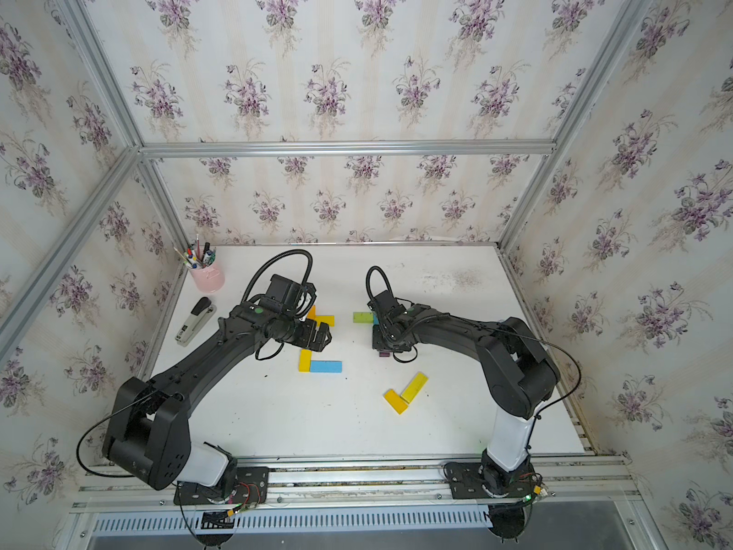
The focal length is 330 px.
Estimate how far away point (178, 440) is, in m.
0.434
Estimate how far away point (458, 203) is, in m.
1.168
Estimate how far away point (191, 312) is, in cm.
99.3
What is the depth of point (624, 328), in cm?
79.0
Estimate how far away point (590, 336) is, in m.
0.894
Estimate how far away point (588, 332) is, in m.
0.896
